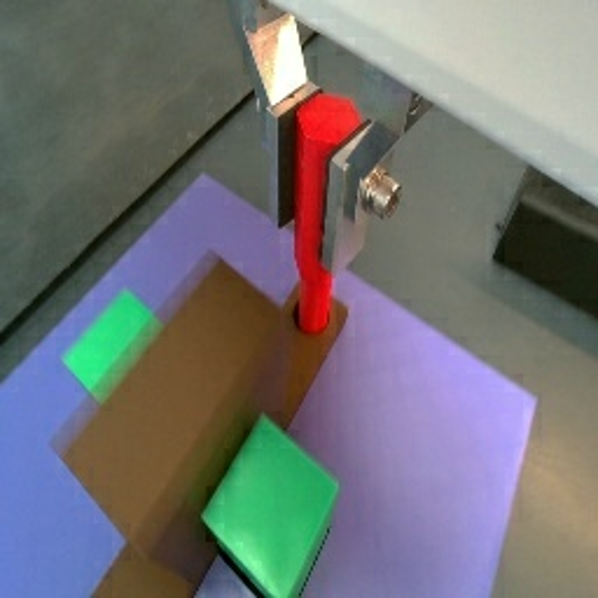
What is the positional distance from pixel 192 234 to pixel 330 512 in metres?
0.162

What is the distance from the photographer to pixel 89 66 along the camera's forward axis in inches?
11.65

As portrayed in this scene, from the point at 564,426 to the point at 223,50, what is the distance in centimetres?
37.8

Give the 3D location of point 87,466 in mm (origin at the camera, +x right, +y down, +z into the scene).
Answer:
(-50, 30, 89)

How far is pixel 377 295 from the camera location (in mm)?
211

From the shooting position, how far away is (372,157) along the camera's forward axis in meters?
0.103

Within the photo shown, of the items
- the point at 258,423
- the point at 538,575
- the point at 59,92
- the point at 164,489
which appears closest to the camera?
the point at 164,489

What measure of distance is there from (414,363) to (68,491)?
0.171 m

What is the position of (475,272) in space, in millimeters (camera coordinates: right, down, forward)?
(145, -18, 288)

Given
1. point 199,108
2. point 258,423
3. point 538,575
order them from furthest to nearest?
1. point 199,108
2. point 538,575
3. point 258,423

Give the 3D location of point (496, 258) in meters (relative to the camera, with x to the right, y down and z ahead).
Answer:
(0.163, -0.026, 0.290)

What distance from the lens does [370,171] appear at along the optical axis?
0.347 feet

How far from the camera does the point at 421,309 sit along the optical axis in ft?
0.892

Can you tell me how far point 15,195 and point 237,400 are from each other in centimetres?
25.9

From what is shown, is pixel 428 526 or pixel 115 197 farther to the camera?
pixel 115 197

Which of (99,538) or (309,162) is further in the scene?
(99,538)

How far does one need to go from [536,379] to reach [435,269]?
0.089 meters

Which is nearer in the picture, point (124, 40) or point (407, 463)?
point (407, 463)

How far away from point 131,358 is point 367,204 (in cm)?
7.5

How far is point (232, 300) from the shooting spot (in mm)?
113

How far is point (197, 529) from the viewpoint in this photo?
0.113 meters

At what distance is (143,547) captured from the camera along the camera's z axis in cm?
8.5

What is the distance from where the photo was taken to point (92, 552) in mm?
151
